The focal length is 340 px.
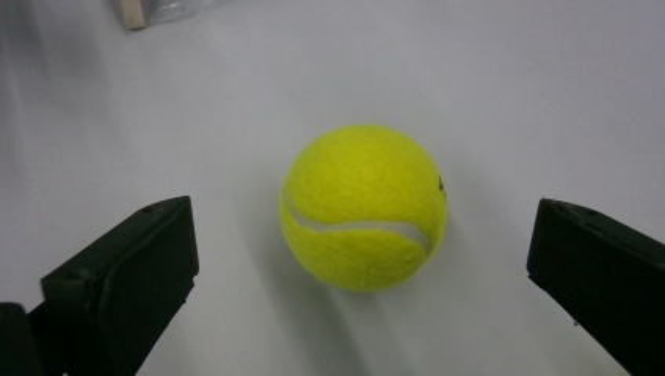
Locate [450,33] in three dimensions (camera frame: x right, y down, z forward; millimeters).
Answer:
(78, -101, 223)

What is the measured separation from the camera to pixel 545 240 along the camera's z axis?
8.4cm

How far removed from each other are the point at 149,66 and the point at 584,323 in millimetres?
233

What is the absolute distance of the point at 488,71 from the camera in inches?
8.38

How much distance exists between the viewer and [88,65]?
20.1 centimetres

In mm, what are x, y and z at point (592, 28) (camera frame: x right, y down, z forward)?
(177, -108, 231)

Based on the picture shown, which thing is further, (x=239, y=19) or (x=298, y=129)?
(x=239, y=19)

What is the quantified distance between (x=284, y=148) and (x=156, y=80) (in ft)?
0.292

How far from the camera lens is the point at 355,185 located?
4.30 inches

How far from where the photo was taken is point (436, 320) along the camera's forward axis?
15.7cm

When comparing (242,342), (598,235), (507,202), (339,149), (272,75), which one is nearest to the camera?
(598,235)

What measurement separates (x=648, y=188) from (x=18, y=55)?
1.212ft

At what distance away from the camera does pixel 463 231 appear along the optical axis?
0.570 feet

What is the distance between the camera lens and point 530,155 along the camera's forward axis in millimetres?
192

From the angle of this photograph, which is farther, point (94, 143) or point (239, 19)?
point (239, 19)

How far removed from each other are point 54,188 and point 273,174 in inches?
4.38

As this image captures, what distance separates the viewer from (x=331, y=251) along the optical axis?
0.113 meters
